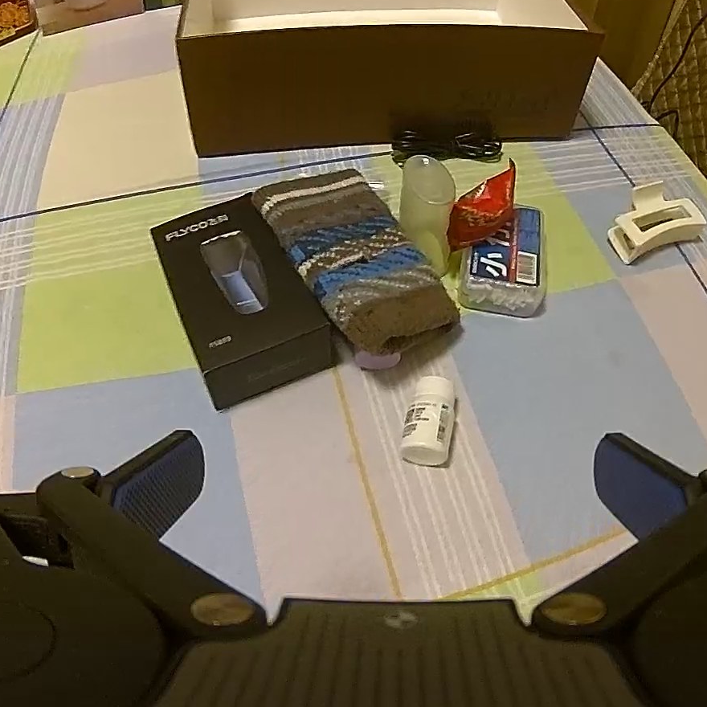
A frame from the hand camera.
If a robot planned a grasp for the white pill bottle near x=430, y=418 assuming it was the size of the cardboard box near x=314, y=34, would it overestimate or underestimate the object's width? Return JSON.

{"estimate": "overestimate"}

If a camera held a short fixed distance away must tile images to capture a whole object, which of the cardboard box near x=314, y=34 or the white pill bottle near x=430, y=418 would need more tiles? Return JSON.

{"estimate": "the cardboard box"}

